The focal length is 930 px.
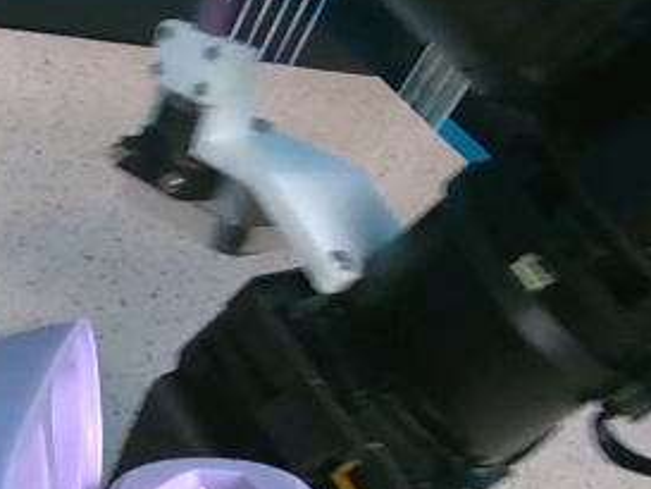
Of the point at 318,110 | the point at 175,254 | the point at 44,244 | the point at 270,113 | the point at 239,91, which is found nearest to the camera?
the point at 239,91

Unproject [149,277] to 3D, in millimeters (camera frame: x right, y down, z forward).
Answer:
(-88, 17, 456)

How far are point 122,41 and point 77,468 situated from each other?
2.022 ft

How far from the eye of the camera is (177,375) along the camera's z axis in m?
0.21

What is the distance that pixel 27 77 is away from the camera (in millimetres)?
553

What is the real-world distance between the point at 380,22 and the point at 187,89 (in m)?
0.62

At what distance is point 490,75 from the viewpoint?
18.1 cm

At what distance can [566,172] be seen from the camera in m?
0.18

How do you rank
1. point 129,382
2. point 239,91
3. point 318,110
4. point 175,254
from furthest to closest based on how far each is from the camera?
point 318,110, point 175,254, point 129,382, point 239,91

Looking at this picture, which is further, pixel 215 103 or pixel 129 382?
pixel 129 382

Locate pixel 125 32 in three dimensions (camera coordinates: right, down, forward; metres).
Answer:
(-0.142, -0.150, 0.654)

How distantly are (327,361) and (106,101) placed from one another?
1.386ft

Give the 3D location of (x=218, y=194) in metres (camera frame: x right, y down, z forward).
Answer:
(-0.027, -0.012, 0.233)

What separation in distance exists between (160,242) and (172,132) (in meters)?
0.26

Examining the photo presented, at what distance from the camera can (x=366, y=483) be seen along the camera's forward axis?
0.624ft

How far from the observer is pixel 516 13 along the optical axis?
0.17 meters

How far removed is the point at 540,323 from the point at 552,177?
0.03 metres

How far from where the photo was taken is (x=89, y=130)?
53.8cm

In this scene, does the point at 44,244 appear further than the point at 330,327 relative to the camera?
Yes

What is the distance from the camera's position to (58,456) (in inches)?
2.76

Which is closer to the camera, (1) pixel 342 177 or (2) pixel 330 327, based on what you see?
(2) pixel 330 327

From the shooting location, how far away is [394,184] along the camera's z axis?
0.69 meters
